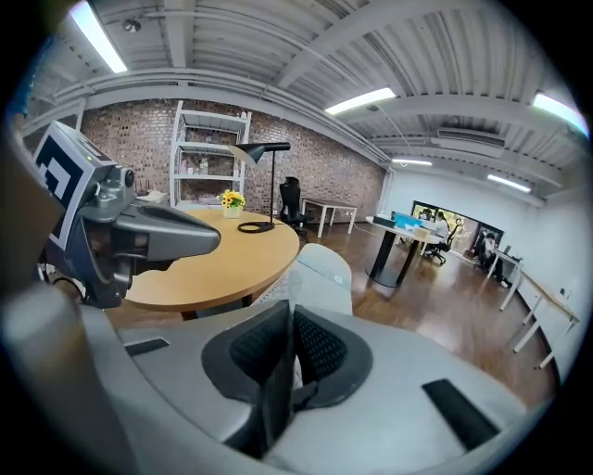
### What's the depth to point (384, 138)? Answer in m. Format: JSON
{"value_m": 3.13}

### What's the range from the camera to point (222, 220)? Answer in m. Format: JSON
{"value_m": 0.83}

### distance from point (183, 128) to point (378, 233)? Answer in m. Format: JSON
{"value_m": 5.53}

### I'm trying to tell which is farther from the camera, point (309, 125) or point (183, 128). Format: JSON
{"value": "point (309, 125)"}

### What depth would a depth sensor at the camera report for point (378, 233)? Answer in m. Format: JSON
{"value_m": 4.17}

### What's the range from the camera to point (168, 195)? Answer in m. Format: JSON
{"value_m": 1.89}

### Distance of point (356, 247) from the lens? Answer in m. Format: JSON
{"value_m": 2.78}

### How far is it from point (384, 138) over to point (356, 247)? Answer in m. Format: JSON
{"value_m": 3.25}

